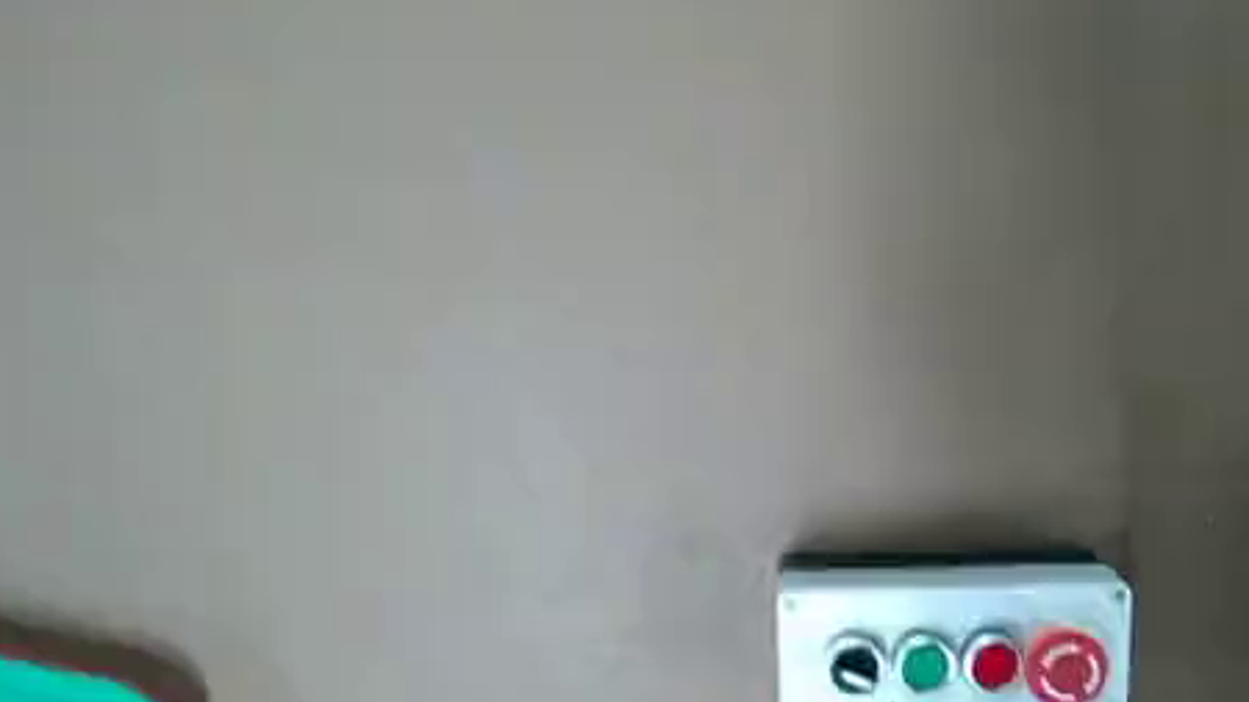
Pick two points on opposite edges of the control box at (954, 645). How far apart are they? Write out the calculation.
Actual size: about 17.0 cm
Edge pixels: (778, 645), (1128, 645)
Apparent size = 1128 - 778 = 350 px
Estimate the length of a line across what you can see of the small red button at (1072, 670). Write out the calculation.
Actual size: about 3.8 cm
Edge pixels: (1028, 670), (1108, 670)
Apparent size = 1108 - 1028 = 80 px
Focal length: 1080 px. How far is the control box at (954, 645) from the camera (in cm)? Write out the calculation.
Distance from the camera = focal length * actual size / apparent size = 1080 * 17.0 / 350 = 52.5 cm
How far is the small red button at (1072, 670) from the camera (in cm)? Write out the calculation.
Distance from the camera = focal length * actual size / apparent size = 1080 * 3.8 / 80 = 51.3 cm
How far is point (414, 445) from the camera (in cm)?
56.6
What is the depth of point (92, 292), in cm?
55.0
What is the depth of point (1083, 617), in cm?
51.9
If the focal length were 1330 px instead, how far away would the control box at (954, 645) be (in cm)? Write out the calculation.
Distance from the camera = focal length * actual size / apparent size = 1330 * 17.0 / 350 = 64.6 cm
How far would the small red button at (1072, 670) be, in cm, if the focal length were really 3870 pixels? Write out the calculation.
Distance from the camera = focal length * actual size / apparent size = 3870 * 3.8 / 80 = 183.8 cm
